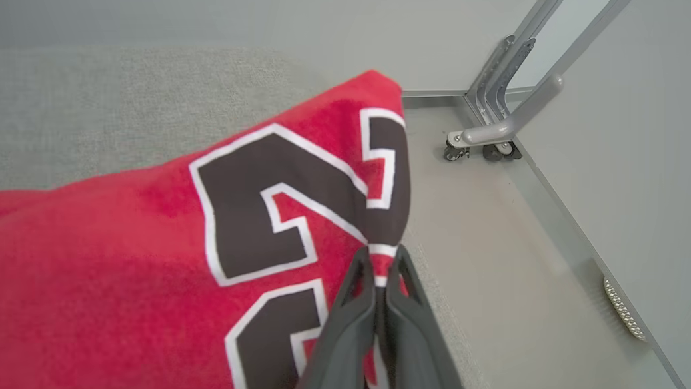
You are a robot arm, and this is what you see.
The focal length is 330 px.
**What's the additional depth of the spot at <596, 197> compared with the spot at <26, 140>?
Options: 499 millimeters | 236 millimeters | 343 millimeters**
343 millimeters

**For this image, determine the depth of the floor @ <502, 240>.
Options: 2641 millimeters | 1365 millimeters | 706 millimeters | 365 millimeters**
706 millimeters

**From the spot at <548, 31>, how far is the floor @ <502, 240>?
Options: 874 millimeters | 233 millimeters | 452 millimeters**
452 millimeters

**What is the distance between the camera and the spot at <84, 168>?
Options: 132 millimeters | 205 millimeters**
205 millimeters

**Work out how far the spot at <84, 168> is from the spot at <596, 197>.
Options: 700 millimeters | 1463 millimeters | 1012 millimeters**
700 millimeters

**Need depth of the spot at <548, 31> from the camera.
Options: 316 millimeters | 641 millimeters | 1298 millimeters**
641 millimeters

